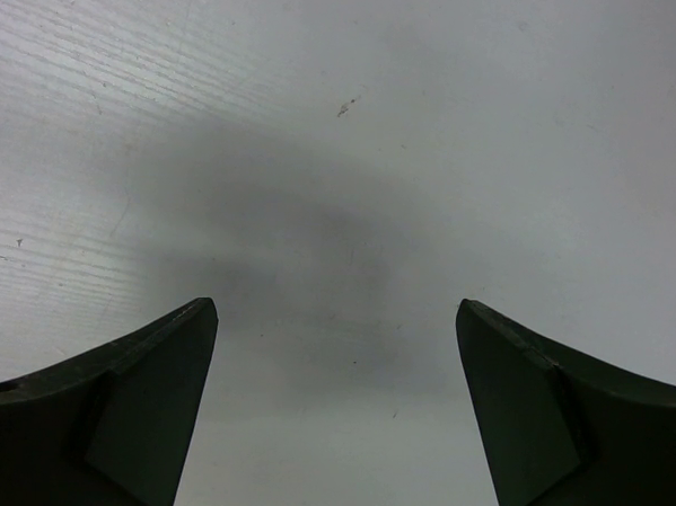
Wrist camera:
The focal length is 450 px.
What distance is the spot at column 274, row 67 from the camera at?
A: 0.18 metres
B: 0.92 metres
C: 0.31 metres
D: 0.53 metres
Answer:
A
Is the spot at column 400, row 53 in excess of 0.3 metres from the lens?
A: No
B: Yes
Answer:
A
Range to the spot at column 269, row 65?
A: 0.35 metres
B: 0.18 metres
C: 0.68 metres
Answer:
B
